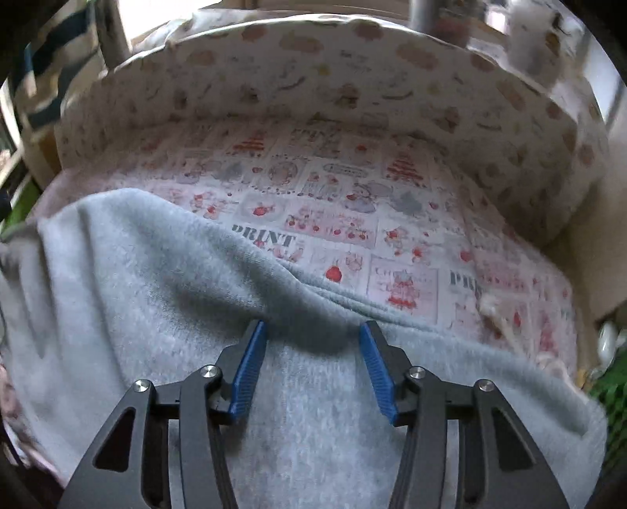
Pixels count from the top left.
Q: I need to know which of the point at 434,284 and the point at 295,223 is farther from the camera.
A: point at 295,223
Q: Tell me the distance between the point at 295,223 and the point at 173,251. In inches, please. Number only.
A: 3.7
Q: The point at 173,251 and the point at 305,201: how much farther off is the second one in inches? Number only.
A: 3.1
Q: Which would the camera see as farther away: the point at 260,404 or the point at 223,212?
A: point at 223,212
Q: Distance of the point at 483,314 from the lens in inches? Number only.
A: 5.8
